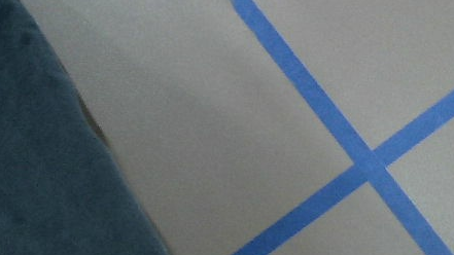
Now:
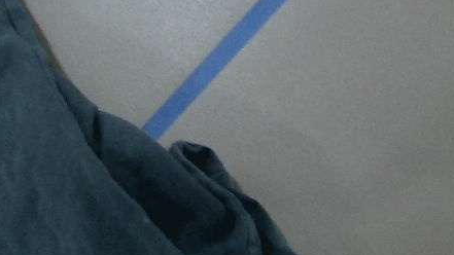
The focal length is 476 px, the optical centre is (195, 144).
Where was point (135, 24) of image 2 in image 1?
out of view
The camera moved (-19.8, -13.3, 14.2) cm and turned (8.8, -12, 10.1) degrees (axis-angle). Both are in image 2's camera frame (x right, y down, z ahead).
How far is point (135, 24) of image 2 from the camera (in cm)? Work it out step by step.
Match in image 1: out of view, so can't triangulate
Estimated depth ≈ 23.1 cm
